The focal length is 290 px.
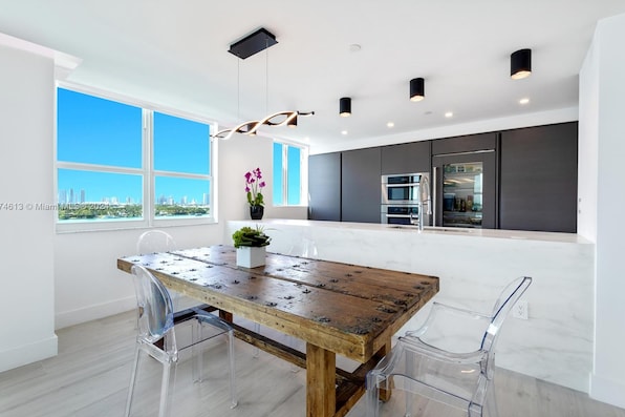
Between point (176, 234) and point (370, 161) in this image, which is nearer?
point (176, 234)

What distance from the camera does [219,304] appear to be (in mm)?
1571

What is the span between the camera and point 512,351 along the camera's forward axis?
2.16 metres

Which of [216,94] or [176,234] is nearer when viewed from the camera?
[216,94]

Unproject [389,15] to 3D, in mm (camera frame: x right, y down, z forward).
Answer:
(472, -1183, 1775)

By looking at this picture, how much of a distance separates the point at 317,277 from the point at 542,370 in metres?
1.74

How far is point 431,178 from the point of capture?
435 cm

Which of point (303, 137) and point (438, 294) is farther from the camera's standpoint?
point (303, 137)

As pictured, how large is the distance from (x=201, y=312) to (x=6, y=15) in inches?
90.8

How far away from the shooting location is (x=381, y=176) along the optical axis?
4.90 metres

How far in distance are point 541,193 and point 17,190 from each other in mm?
5202

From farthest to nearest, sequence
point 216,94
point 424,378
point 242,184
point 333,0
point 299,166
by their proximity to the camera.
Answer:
point 299,166 → point 242,184 → point 216,94 → point 333,0 → point 424,378

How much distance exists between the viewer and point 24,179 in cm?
222

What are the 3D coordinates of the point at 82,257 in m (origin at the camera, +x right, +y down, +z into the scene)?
(-2.34, 0.50, 2.94)

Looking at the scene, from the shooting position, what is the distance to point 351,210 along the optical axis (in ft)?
17.3

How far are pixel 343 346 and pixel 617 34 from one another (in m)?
2.46

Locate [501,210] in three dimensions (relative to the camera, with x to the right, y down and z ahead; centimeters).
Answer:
(246, 3, 380)

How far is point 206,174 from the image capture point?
13.5ft

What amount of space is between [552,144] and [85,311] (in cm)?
551

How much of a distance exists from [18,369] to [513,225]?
5.08 meters

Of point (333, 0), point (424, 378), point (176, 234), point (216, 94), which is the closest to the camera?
point (424, 378)

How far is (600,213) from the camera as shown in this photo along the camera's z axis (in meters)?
1.83

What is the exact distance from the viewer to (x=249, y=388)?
1955 mm
